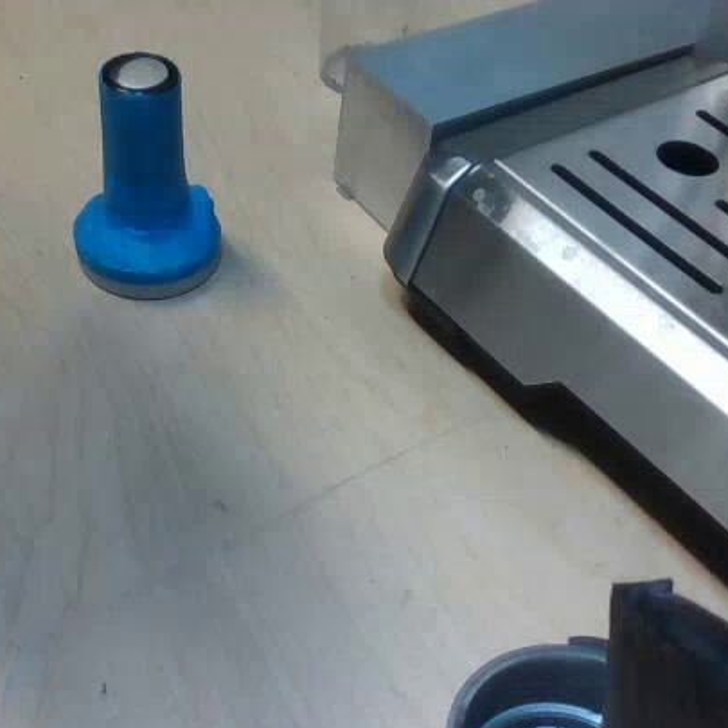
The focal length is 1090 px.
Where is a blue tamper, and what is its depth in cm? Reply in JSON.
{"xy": [148, 182], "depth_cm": 35.4}
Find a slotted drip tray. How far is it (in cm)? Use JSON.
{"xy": [667, 236], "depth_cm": 31.4}
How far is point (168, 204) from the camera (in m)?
0.36
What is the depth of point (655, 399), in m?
0.29
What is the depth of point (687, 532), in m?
0.32
